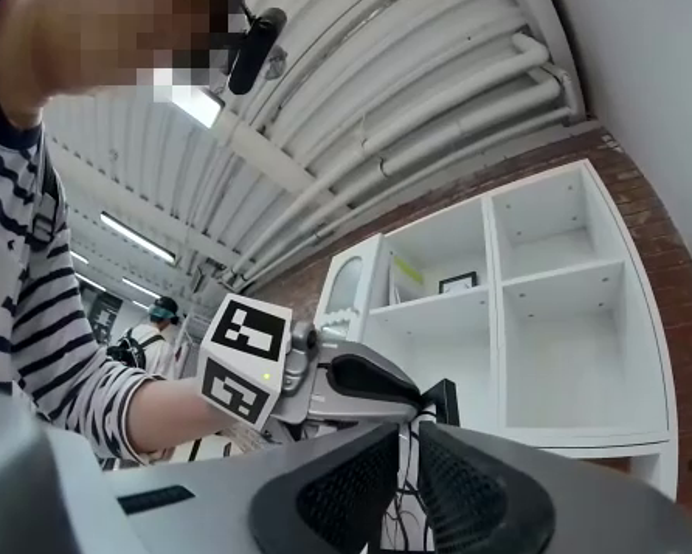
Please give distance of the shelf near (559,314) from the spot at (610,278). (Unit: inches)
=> The direct distance between the shelf near (559,314) and the spot at (610,278) works out to 7.4 inches.
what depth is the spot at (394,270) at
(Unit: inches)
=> From the lens, the spot at (394,270) is about 32.8 inches away.
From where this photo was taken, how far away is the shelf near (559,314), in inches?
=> The shelf near (559,314) has a depth from the camera of 17.3 inches.
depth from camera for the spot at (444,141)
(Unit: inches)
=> Seen from the camera, the spot at (444,141) lies at a depth of 40.6 inches.
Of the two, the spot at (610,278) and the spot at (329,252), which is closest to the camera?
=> Comparing how far the spot at (610,278) and the spot at (329,252) are from the camera, the nearer is the spot at (610,278).
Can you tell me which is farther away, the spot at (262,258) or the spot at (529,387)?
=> Of the pair the spot at (262,258) and the spot at (529,387), the one farther out is the spot at (262,258).
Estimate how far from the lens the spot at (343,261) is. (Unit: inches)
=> The spot at (343,261) sits 39.4 inches from the camera.
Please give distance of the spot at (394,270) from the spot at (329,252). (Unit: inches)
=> The spot at (394,270) and the spot at (329,252) sit about 48.7 inches from each other.
